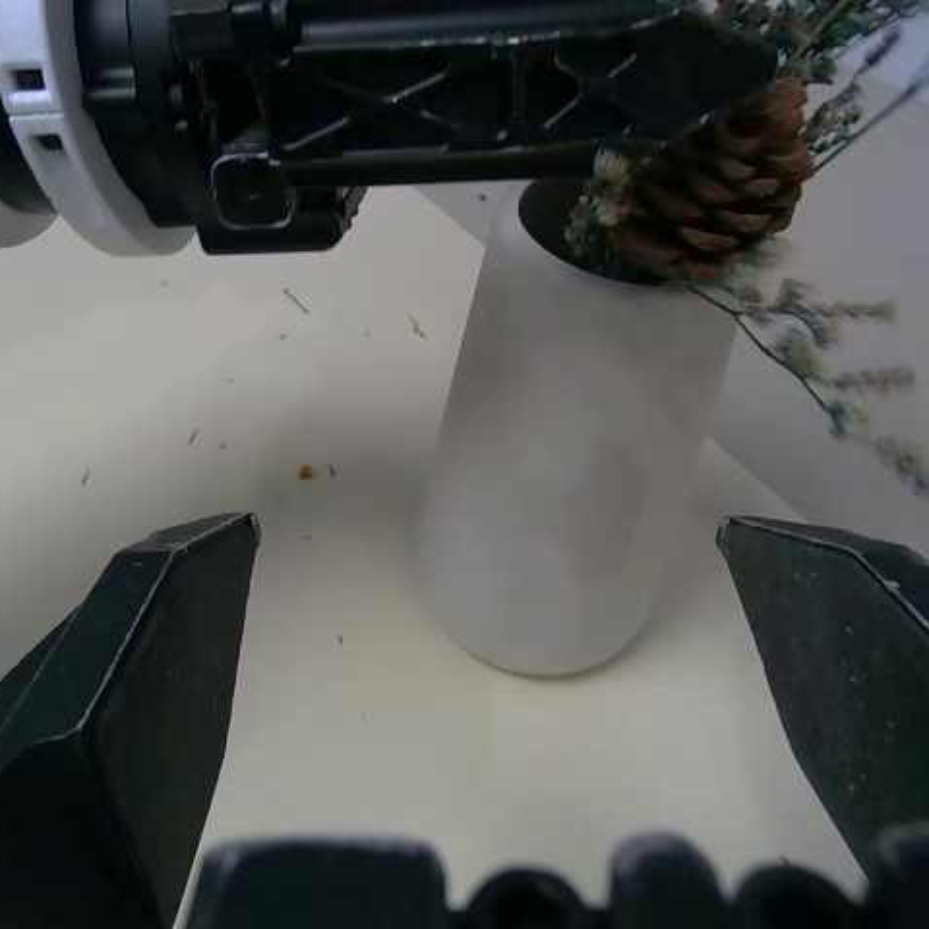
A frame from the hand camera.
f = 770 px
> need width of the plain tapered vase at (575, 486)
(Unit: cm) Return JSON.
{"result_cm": 7.0}
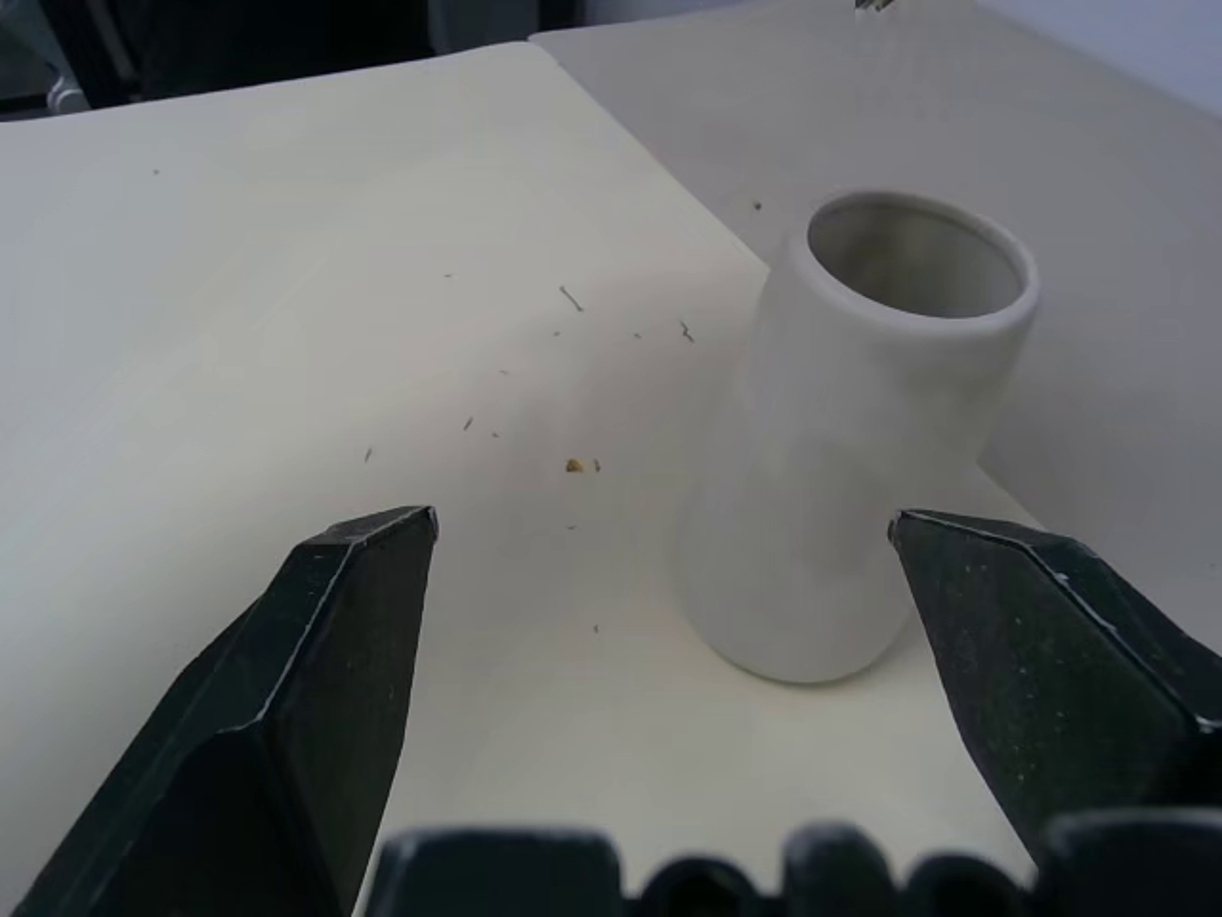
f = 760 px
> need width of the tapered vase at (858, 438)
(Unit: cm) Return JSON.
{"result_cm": 6.5}
